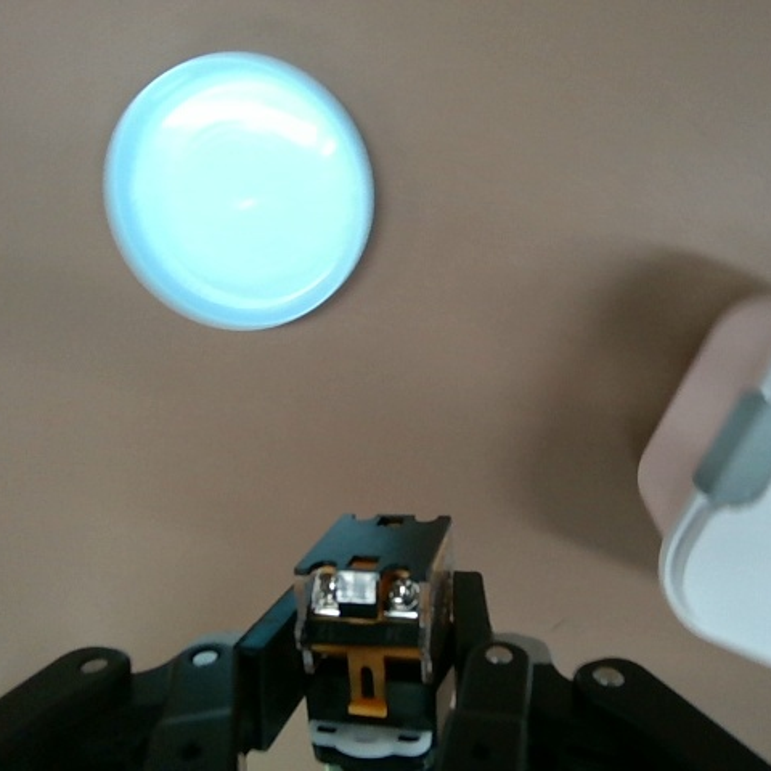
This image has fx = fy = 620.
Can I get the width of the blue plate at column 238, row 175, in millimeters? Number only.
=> 192
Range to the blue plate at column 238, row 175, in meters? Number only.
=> 0.447
